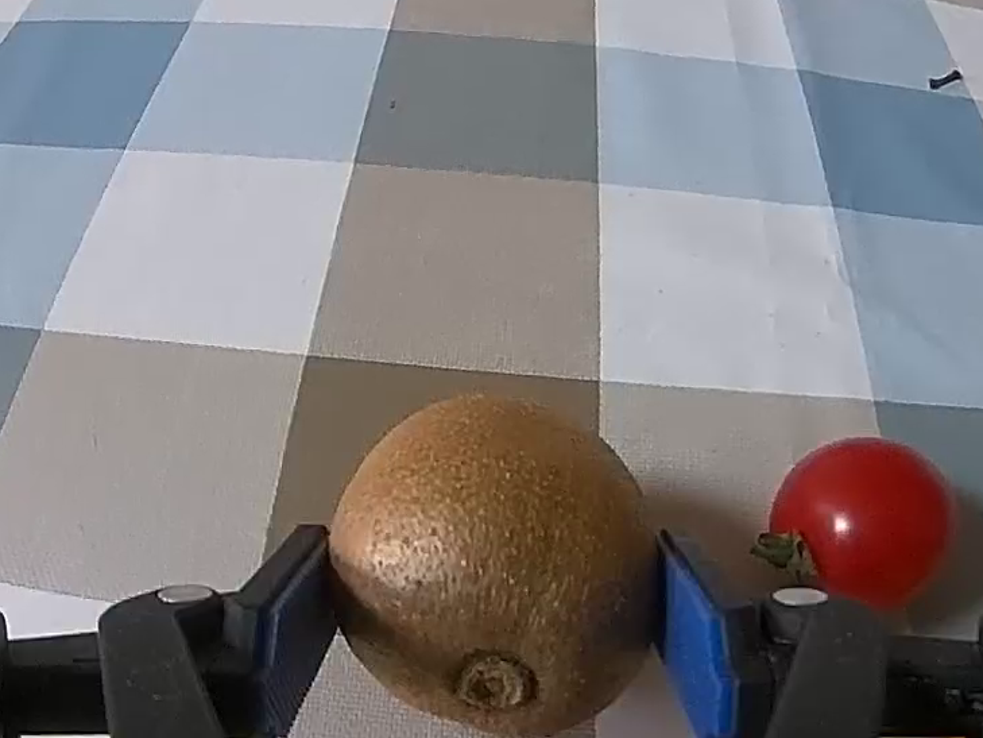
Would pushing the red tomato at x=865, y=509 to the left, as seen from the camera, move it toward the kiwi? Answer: yes
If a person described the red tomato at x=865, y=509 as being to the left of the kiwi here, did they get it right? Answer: no
